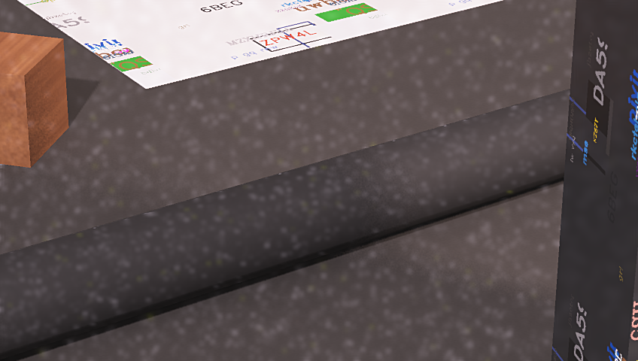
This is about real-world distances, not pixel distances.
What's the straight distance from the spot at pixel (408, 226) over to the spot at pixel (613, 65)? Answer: Around 154 mm.
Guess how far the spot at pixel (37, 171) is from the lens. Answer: 560 mm.
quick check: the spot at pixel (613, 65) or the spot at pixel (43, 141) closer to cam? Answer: Pretty sure it's the spot at pixel (613, 65).
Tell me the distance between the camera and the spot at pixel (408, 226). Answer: Close to 520 mm.
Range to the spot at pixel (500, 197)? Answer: That's 536 mm.
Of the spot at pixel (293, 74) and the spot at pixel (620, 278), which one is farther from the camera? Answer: Probably the spot at pixel (293, 74).
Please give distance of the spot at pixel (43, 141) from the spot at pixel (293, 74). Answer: Somewhere around 98 mm.
